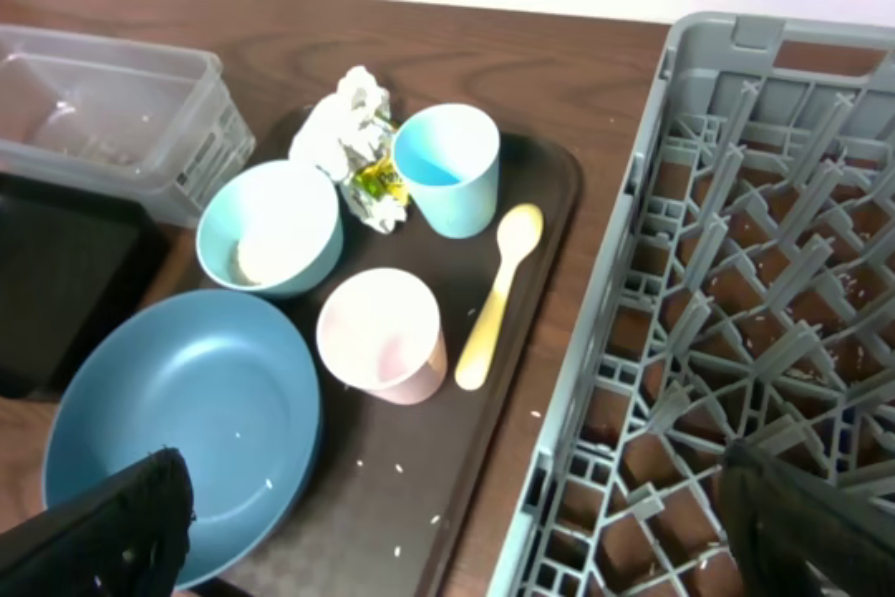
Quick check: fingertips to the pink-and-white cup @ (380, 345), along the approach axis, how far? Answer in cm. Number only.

27.1

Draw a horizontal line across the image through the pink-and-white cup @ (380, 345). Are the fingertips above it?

No.

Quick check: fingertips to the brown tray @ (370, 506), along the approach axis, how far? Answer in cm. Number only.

19.8

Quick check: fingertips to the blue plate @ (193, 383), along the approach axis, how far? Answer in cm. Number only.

28.6

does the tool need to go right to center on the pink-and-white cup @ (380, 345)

No.

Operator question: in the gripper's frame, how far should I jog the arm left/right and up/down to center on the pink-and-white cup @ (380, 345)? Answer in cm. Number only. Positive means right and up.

[-4.8, -12.6]

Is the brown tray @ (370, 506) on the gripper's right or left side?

left

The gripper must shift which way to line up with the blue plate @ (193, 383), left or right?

left

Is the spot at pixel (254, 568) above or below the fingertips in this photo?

Below.

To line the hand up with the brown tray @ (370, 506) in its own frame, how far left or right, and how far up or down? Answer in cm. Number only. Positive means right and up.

[-5.1, -20.8]

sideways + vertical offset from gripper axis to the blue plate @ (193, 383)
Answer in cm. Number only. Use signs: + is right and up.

[-20.2, -17.0]

